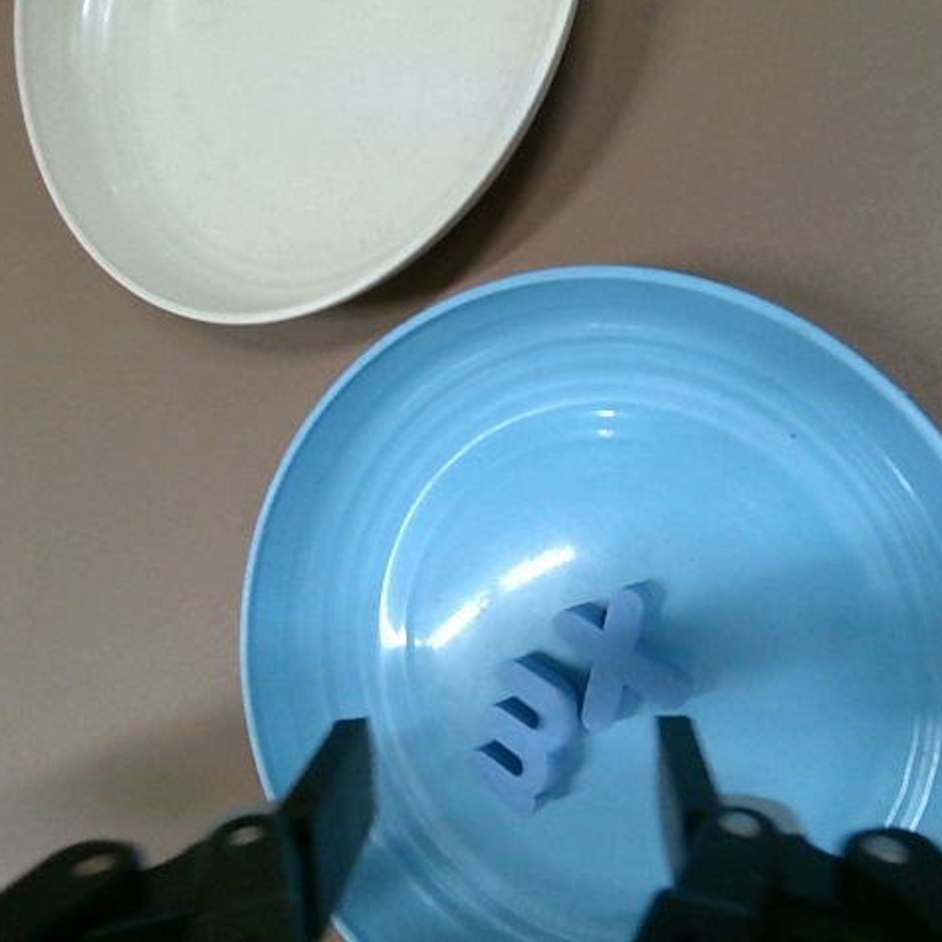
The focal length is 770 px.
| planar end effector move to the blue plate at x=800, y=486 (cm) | right 6.5, up 5.4 |
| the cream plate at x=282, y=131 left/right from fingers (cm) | left 7.3 |
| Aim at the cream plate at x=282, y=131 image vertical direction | up |
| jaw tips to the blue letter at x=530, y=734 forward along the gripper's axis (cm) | 3.3 |
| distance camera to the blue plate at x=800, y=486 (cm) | 17.6 |
